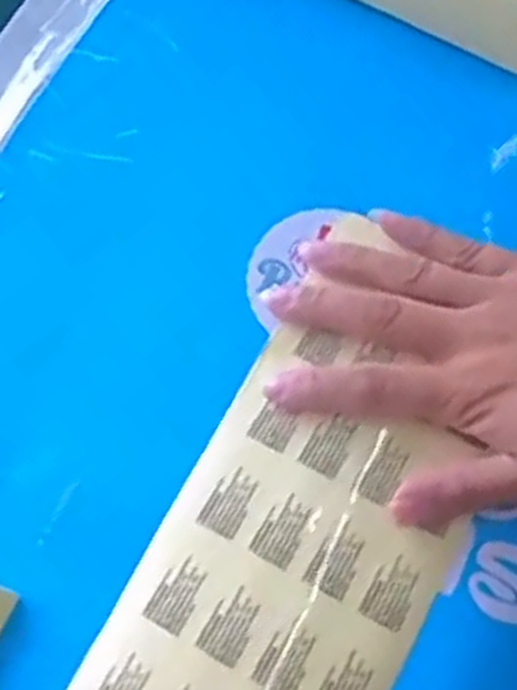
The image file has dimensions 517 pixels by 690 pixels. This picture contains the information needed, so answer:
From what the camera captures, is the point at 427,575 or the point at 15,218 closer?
the point at 427,575

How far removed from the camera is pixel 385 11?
42.1cm

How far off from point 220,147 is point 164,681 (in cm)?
22.8

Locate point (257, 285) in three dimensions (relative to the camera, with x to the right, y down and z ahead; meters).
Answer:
(0.000, -0.025, 0.391)

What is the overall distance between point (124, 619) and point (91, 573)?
0.024 m

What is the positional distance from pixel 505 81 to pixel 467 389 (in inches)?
6.32

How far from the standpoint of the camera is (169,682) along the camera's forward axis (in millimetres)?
340

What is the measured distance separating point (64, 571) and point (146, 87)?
21.6cm

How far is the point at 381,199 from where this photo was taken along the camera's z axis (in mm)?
423

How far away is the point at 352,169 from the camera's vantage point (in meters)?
0.425

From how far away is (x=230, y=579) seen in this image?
0.349 m

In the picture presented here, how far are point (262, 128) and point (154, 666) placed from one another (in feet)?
0.772

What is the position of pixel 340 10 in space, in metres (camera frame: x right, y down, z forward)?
(0.039, -0.158, 0.429)

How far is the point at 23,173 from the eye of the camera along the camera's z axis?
420 mm

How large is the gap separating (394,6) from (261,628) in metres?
0.274

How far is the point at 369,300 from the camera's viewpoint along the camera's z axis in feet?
1.179

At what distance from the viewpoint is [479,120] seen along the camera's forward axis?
41.6cm

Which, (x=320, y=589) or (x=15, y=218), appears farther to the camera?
(x=15, y=218)

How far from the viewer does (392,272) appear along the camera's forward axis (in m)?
0.368

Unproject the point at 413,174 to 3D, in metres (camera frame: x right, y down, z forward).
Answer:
(0.071, -0.078, 0.421)

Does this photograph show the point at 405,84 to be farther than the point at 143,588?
Yes
